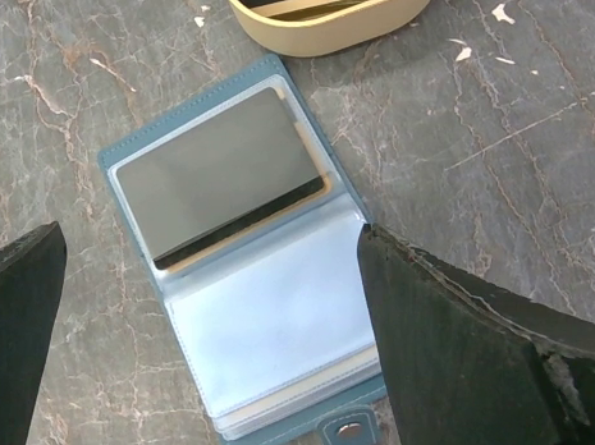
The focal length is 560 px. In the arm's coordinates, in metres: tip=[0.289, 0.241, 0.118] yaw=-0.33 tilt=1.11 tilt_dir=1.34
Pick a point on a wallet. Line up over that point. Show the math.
Wallet: pixel (243, 210)
Going straight down, the gripper lands at: (259, 258)
Gap right in the picture ≈ -0.006 m
Gap up in the picture ≈ 0.021 m
Picture right, in the arm's axes = (cos(yaw), sin(yaw)) = (cos(-0.33), sin(-0.33)) = (0.946, -0.324)
Picture up, in the arm's axes = (-sin(yaw), cos(yaw)) = (0.324, 0.946)
Move = gap right × picture right + gap up × picture up = -0.006 × (0.946, -0.324) + 0.021 × (0.324, 0.946) = (0.001, 0.022) m
Target = tip + move = (0.289, 0.241) + (0.001, 0.022) = (0.290, 0.263) m
Length of the move = √(0.001² + 0.022²) = 0.022 m
Lined up to begin with (within 0.02 m)? 0.022 ≥ 0.02, so no
